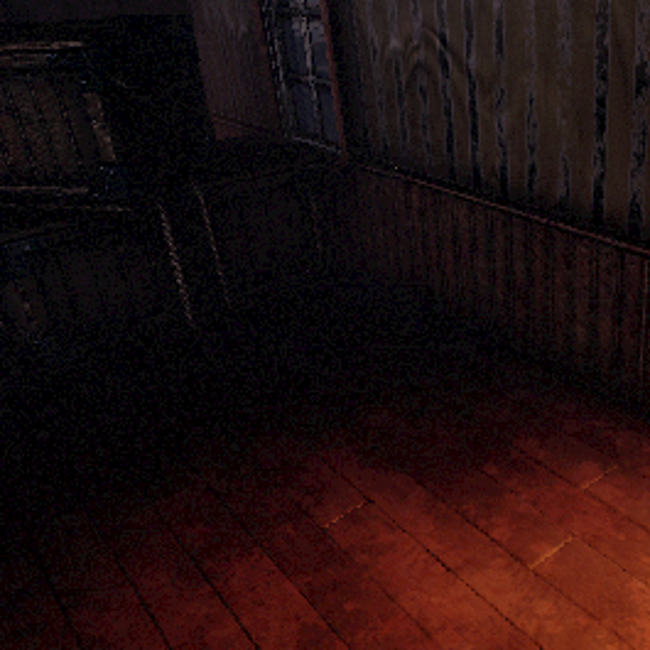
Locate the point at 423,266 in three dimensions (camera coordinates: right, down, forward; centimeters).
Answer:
(66, -36, 500)

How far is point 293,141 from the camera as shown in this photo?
19.7 ft

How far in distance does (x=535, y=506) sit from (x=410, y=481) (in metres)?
0.58

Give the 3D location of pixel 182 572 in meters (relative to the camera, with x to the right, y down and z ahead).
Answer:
(-0.55, 1.00, 3.21)

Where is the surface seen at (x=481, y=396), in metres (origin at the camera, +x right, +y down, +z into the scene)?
(0.84, 0.38, 4.03)

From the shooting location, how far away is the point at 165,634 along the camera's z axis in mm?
2925

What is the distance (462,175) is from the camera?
4.40 m

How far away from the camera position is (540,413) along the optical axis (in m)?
3.80

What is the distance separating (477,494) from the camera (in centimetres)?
333

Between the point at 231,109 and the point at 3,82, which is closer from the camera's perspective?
the point at 3,82

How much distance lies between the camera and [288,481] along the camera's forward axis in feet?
11.9

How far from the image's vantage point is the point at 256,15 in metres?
5.76

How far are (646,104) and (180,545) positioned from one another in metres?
2.68

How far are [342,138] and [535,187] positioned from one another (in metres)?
1.74

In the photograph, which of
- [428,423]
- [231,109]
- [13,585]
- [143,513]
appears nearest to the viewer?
[13,585]

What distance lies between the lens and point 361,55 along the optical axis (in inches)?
193

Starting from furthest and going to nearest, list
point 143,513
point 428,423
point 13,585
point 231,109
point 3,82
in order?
point 231,109, point 3,82, point 428,423, point 143,513, point 13,585

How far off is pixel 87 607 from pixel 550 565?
1.79m

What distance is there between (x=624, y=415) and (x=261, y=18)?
380 centimetres

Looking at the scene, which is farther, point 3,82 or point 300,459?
point 3,82

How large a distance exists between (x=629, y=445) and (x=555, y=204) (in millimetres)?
1237

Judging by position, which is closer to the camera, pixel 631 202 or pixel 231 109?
pixel 631 202

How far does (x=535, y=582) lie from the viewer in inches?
111
